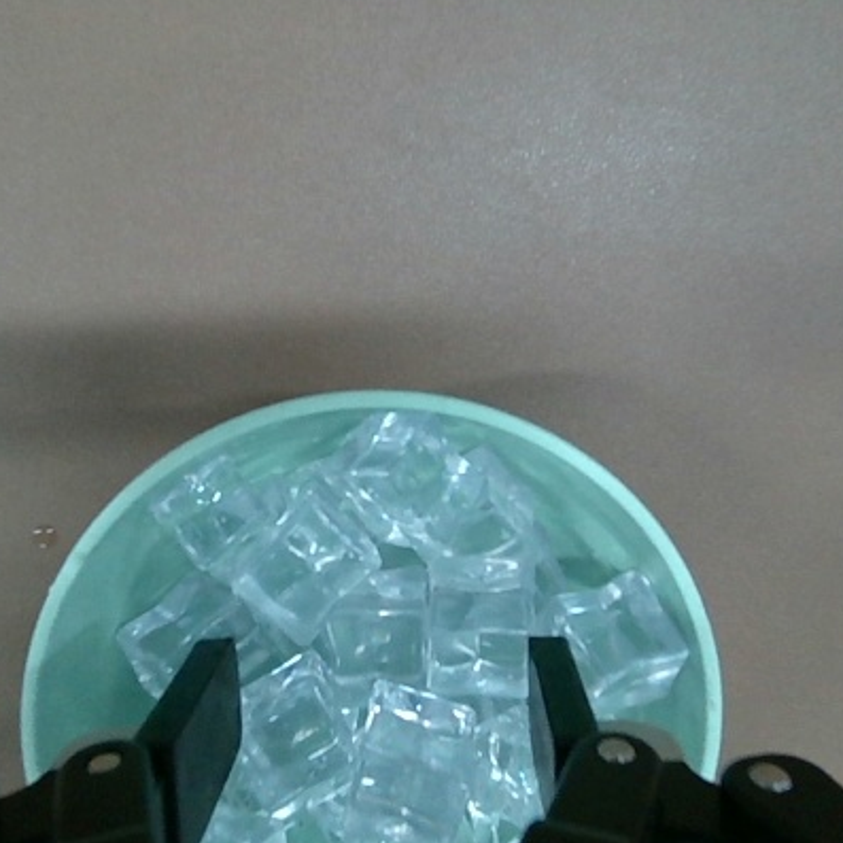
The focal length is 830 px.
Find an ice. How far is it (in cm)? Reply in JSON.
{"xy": [627, 644], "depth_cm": 17.0}
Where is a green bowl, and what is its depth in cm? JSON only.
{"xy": [79, 693], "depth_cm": 16.4}
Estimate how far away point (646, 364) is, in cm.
20.3
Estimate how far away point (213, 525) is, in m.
0.173
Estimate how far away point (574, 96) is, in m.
0.194
